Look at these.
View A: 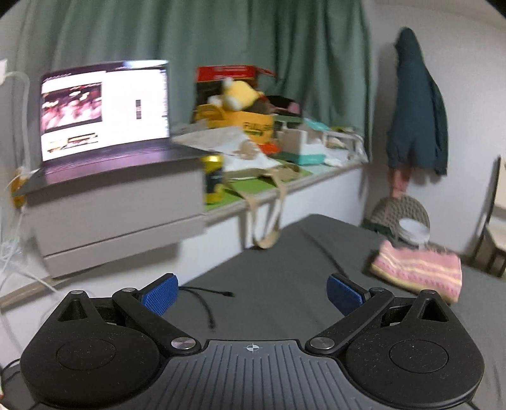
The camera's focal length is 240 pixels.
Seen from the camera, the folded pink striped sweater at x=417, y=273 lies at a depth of 46 cm.
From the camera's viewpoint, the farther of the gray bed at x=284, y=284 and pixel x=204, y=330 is the gray bed at x=284, y=284.
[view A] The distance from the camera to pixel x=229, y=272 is 54 cm.
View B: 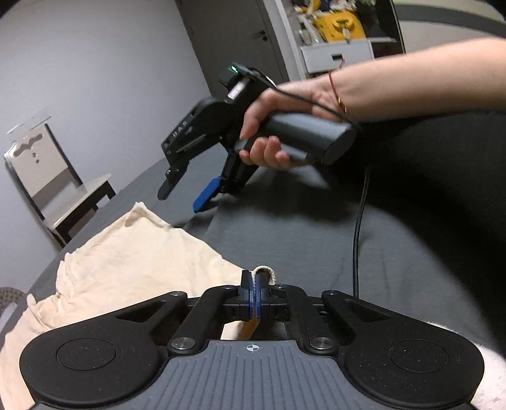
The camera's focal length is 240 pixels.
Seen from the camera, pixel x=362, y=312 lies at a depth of 8 cm.
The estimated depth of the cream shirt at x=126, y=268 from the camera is 27 cm.
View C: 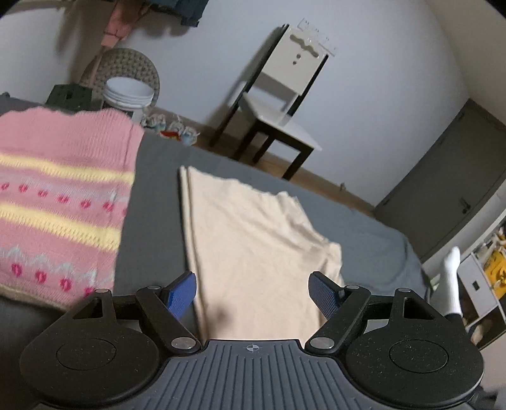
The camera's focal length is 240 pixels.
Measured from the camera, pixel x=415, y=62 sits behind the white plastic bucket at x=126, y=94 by 45 cm.
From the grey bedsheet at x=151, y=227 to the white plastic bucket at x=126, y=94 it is 88 cm.
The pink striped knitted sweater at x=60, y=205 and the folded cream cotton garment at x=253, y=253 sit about 19 cm from each other.
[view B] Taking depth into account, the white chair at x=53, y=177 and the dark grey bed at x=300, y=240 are 147 cm apart.
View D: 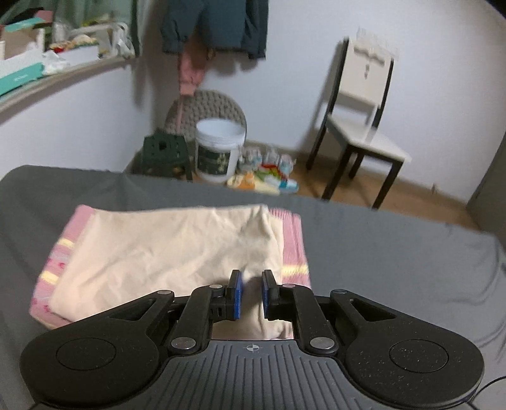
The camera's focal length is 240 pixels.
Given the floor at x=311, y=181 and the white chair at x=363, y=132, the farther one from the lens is the floor.
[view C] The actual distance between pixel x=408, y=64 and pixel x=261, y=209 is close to 196 cm.
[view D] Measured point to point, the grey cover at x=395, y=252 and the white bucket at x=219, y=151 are 88 cm apart.
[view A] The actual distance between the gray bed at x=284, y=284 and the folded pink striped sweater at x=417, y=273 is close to 34 cm.
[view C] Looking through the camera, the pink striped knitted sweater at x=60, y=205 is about 10 cm away.
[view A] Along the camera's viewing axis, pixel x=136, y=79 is 41 cm out.
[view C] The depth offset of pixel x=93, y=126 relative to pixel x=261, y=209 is -17 cm.
